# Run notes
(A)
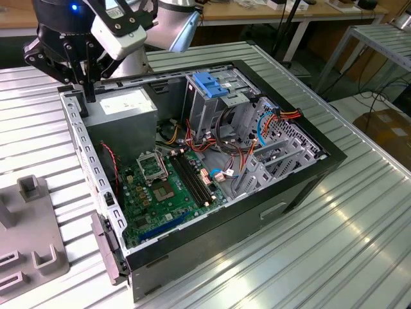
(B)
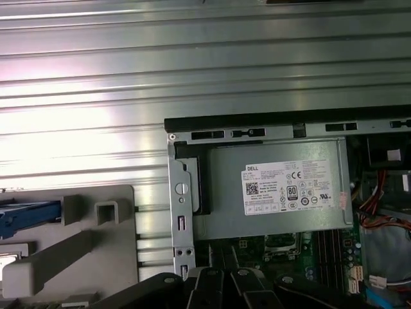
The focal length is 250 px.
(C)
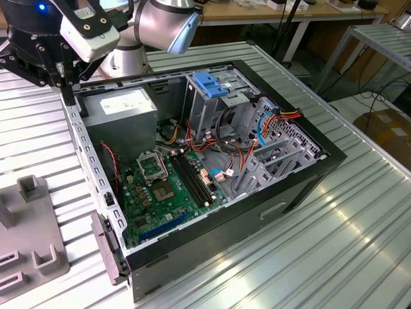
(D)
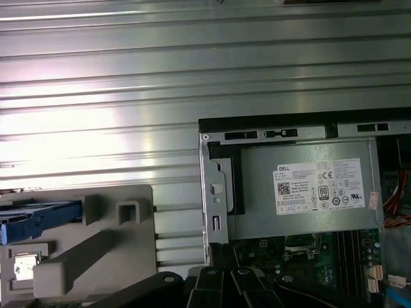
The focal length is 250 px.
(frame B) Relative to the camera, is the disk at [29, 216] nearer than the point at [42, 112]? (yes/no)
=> Yes
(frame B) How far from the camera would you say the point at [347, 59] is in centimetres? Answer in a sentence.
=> Its depth is about 38.7 centimetres.
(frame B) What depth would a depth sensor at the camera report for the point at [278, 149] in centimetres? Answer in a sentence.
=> The point at [278, 149] sits about 21.7 centimetres away.
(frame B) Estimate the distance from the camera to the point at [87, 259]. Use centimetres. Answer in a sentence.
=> It's 35.6 centimetres away.
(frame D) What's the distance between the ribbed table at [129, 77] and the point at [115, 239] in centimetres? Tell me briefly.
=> Somewhere around 23.8 centimetres.
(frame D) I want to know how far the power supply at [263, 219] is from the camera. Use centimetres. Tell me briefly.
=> Approximately 21.4 centimetres.
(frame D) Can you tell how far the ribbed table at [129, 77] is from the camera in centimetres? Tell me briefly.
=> About 37.9 centimetres.
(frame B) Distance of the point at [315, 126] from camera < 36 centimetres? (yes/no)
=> Yes
